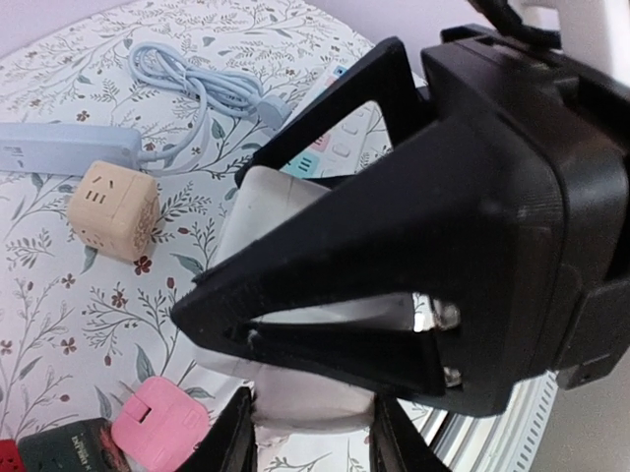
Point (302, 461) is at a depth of 220 mm.
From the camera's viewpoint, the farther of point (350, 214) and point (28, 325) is point (28, 325).
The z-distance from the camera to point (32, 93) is 293 mm.
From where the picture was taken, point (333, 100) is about 101 mm away.
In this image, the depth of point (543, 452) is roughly 271 mm.
